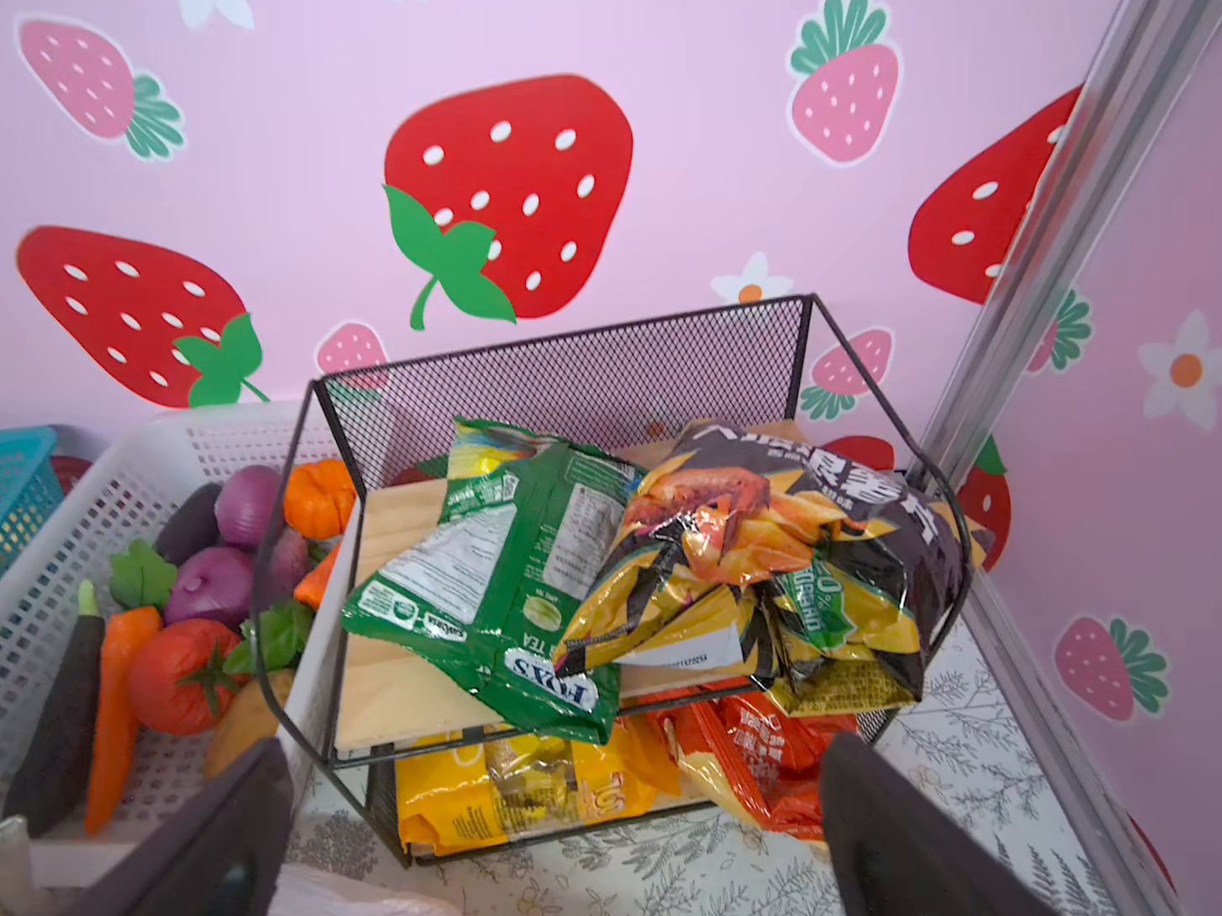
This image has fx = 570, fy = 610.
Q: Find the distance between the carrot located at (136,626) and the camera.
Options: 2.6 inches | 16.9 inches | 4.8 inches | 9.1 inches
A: 16.9 inches
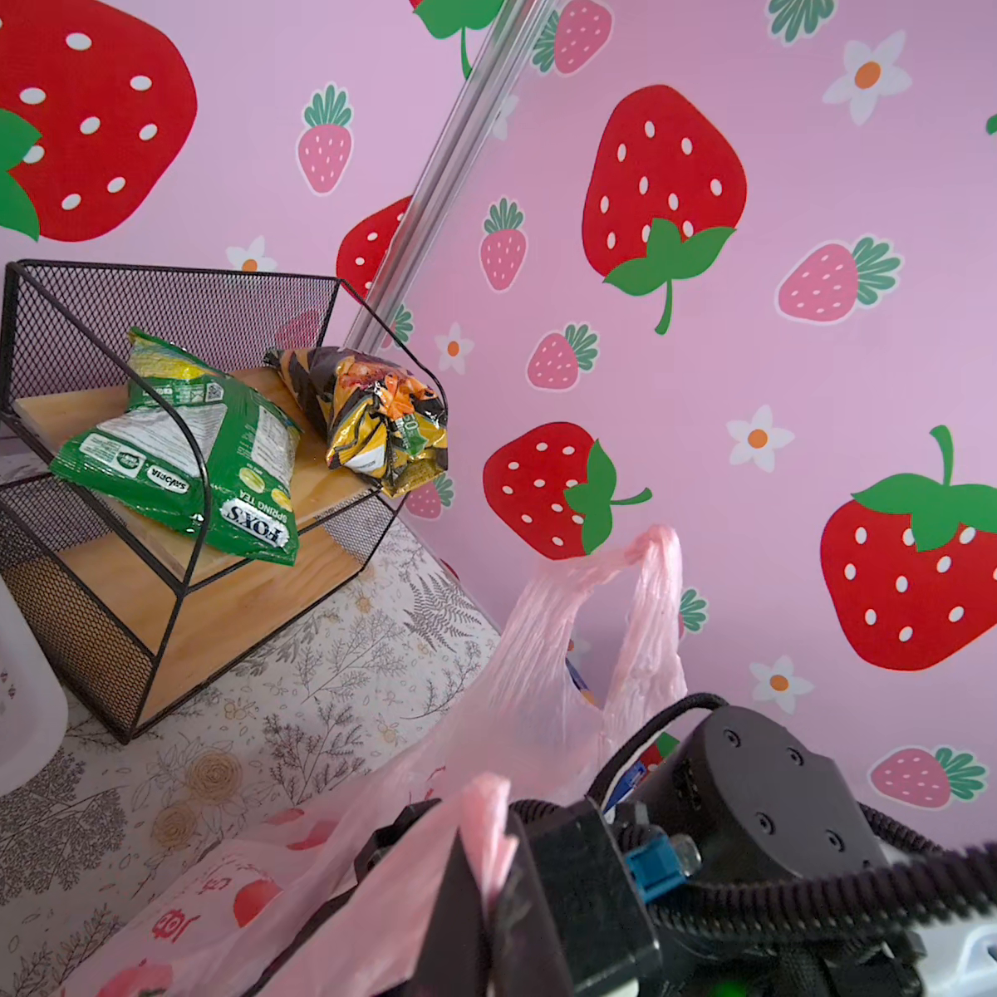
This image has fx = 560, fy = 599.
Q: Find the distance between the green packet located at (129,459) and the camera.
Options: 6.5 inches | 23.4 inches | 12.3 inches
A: 12.3 inches
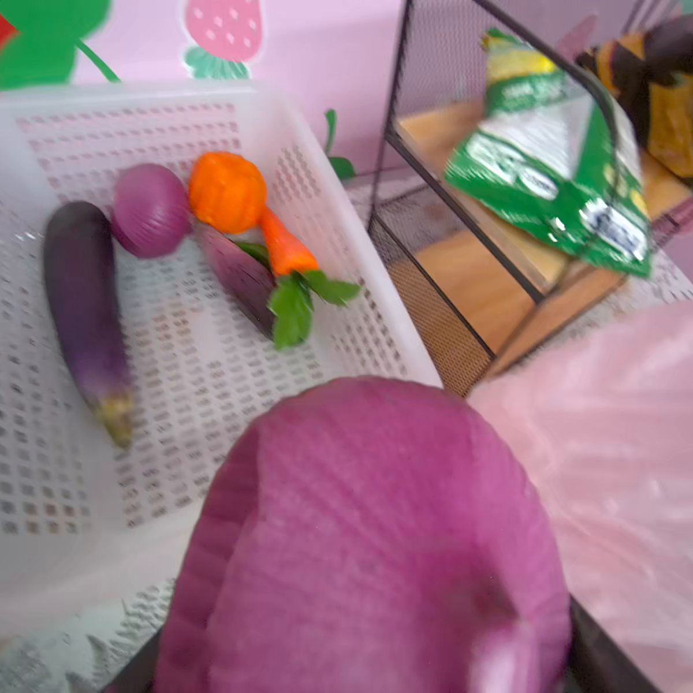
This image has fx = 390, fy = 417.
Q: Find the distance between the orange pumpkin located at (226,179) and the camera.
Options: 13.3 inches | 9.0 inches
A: 13.3 inches
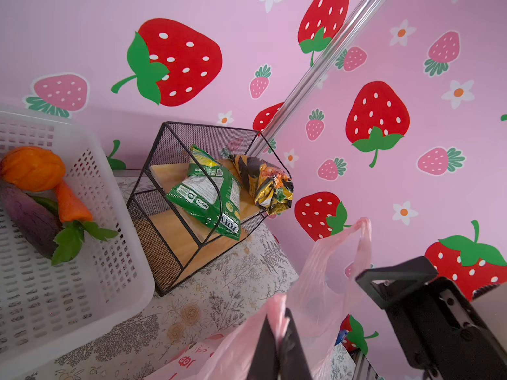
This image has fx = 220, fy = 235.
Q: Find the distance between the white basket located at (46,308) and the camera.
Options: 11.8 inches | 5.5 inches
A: 11.8 inches
